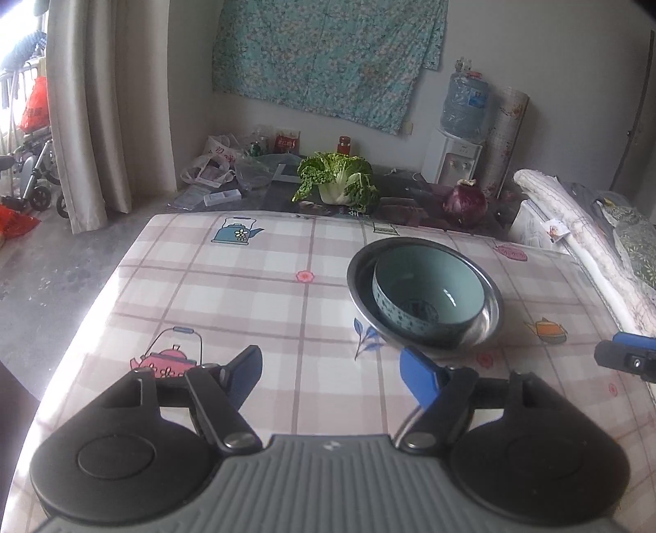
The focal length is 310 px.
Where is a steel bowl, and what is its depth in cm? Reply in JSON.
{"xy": [486, 324], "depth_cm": 27.2}
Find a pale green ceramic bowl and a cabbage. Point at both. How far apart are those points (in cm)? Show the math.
Pale green ceramic bowl: at (429, 294), depth ~ 31.7 cm
Cabbage: at (342, 176), depth ~ 54.7 cm
Gap across the image ~ 22.3 cm
Depth gap = 54.7 - 31.7 = 23.0 cm
Distance = sqrt(gap across the image**2 + depth gap**2) = sqrt(22.3**2 + 23.0**2) = 32.0 cm
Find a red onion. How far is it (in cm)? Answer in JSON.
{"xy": [465, 204], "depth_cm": 55.9}
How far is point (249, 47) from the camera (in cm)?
139.1
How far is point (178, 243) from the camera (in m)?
0.378
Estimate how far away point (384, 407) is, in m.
0.244
